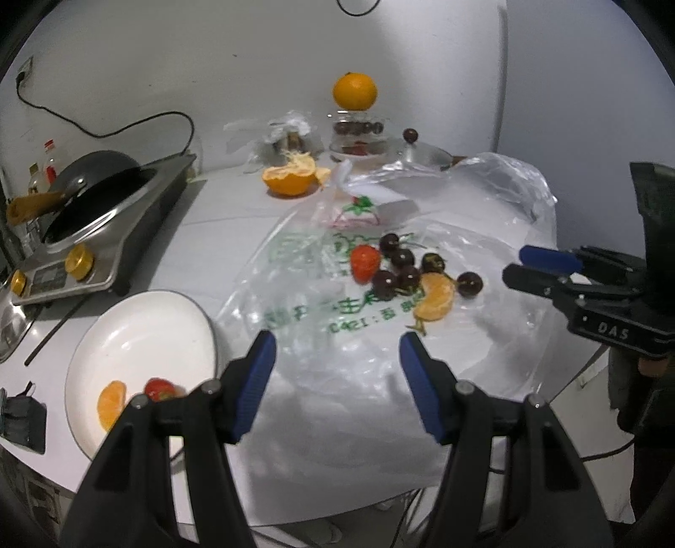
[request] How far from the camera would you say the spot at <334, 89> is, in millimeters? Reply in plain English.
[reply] The z-distance from the camera to the spot at <334, 89> is 450 millimeters.
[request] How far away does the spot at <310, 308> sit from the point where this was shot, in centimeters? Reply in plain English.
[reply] The estimated depth of the spot at <310, 308> from the camera is 24.5 centimeters.
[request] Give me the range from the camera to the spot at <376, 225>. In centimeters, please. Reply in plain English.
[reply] The depth of the spot at <376, 225> is 28.5 centimeters.
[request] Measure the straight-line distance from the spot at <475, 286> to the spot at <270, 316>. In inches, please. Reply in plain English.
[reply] The 3D distance between the spot at <475, 286> and the spot at <270, 316> comes to 8.1 inches.
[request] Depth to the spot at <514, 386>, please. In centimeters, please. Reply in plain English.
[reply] The spot at <514, 386> lies at roughly 16.9 centimeters from the camera.
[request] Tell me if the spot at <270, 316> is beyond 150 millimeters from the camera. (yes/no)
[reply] yes
